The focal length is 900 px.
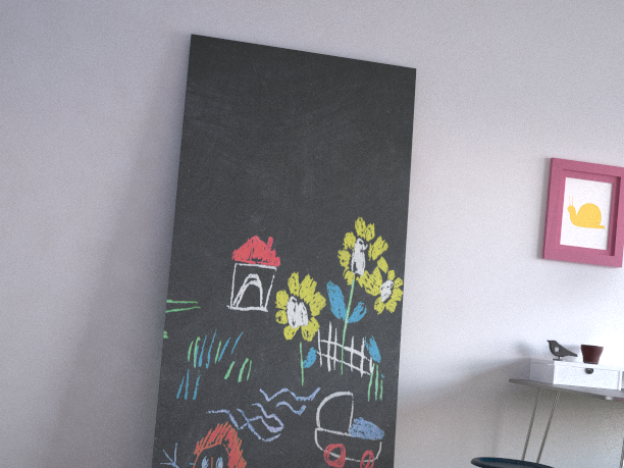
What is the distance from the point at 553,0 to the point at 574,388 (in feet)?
5.66

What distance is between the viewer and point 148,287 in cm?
356

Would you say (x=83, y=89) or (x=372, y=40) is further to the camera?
(x=372, y=40)

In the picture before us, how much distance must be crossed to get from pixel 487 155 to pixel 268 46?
105cm

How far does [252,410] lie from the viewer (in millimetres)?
3453

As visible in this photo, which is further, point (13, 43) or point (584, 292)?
point (584, 292)

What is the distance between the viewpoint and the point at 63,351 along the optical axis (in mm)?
3454

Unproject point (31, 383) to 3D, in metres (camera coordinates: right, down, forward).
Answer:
(-1.09, 0.58, 3.41)

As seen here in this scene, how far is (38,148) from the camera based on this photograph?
11.4 feet

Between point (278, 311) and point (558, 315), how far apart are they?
128 centimetres

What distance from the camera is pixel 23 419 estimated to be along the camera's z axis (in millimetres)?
3396

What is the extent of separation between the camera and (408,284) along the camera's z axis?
384 centimetres

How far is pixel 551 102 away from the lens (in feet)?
13.4

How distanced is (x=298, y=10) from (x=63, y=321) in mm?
1595

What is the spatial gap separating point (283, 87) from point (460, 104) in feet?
2.58

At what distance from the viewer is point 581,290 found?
4.04 meters

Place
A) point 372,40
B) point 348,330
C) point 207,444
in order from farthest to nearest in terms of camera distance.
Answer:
point 372,40 > point 348,330 > point 207,444

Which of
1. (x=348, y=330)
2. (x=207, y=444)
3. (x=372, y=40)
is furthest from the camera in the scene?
(x=372, y=40)

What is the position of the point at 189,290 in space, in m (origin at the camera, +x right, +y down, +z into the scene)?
(-0.48, 0.22, 3.47)

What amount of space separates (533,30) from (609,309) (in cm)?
127

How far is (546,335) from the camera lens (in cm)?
399

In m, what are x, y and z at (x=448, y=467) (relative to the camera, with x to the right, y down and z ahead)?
(0.58, 0.99, 3.83)
